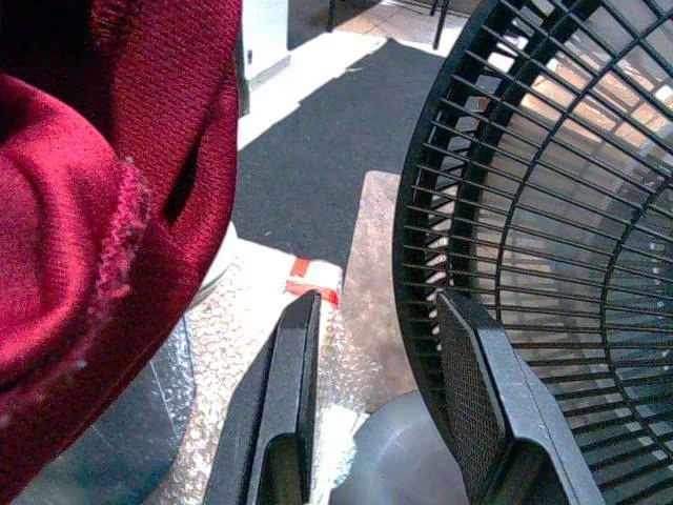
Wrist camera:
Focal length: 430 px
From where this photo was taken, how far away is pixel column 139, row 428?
25.4 cm.
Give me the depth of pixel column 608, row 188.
17.2 cm.
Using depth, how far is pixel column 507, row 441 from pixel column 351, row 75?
127.0 cm.
